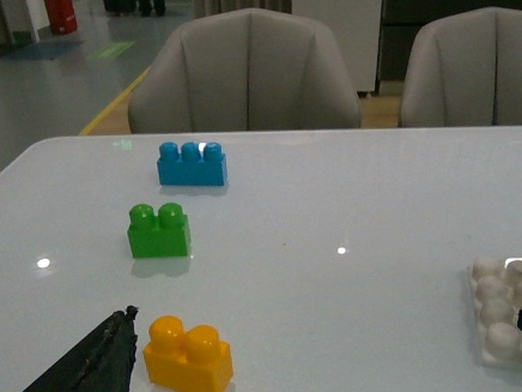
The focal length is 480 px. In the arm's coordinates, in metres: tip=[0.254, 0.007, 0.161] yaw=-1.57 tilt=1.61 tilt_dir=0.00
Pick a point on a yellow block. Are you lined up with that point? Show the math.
Yellow block: at (190, 357)
Where the gripper would land if lowered vertically: below the picture
Gap right in the picture ≈ -0.066 m
Gap up in the picture ≈ 0.189 m
Picture right, in the arm's axes = (cos(yaw), sin(yaw)) = (cos(-1.57), sin(-1.57)) = (0.001, -1.000)
Picture up, in the arm's axes = (-sin(yaw), cos(yaw)) = (1.000, 0.001)
Move = gap right * picture right + gap up * picture up = -0.066 * (0.001, -1.000) + 0.189 * (1.000, 0.001) = (0.189, 0.066) m
Target = tip + move = (0.254, 0.007) + (0.189, 0.066) = (0.443, 0.073) m
Length of the move = sqrt(0.189^2 + 0.066^2) = 0.200 m
Lined up (within 0.02 m)? 0.200 >= 0.02, so no
